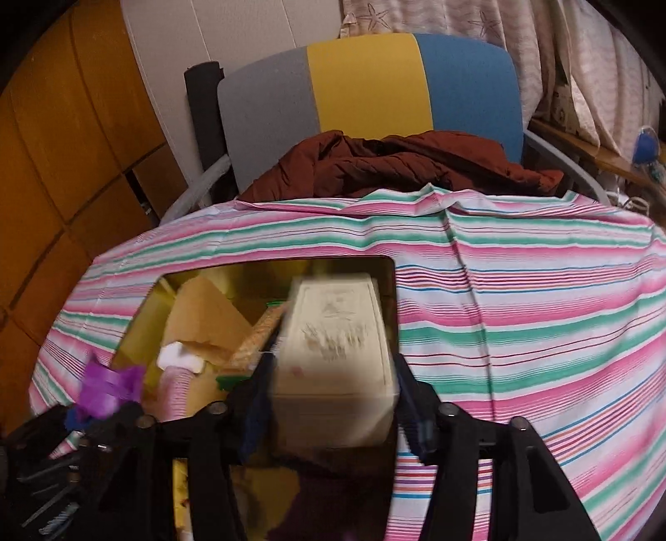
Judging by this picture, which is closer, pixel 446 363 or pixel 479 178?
pixel 446 363

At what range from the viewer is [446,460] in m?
0.057

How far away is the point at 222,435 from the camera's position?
0.069m

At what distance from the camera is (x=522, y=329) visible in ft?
0.616

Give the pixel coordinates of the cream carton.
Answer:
(337,349)

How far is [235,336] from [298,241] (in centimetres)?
17.0

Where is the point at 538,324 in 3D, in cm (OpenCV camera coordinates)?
(19.9, 3.2, 18.6)

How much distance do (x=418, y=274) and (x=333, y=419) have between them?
0.192m

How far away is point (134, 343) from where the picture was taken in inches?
8.75

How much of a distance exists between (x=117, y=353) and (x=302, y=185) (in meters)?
0.416

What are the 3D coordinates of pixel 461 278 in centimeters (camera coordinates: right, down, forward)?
(13.2, -1.3, 23.7)

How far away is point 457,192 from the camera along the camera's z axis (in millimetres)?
305

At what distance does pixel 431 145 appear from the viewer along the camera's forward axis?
0.418m

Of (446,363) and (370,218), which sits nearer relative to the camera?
(446,363)

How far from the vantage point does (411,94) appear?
619 millimetres

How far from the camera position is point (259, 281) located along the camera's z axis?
254 mm

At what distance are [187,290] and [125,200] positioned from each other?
1066mm

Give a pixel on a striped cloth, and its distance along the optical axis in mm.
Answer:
(520, 333), 186 mm

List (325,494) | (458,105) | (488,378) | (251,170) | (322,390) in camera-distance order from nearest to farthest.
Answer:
(322,390), (325,494), (488,378), (458,105), (251,170)
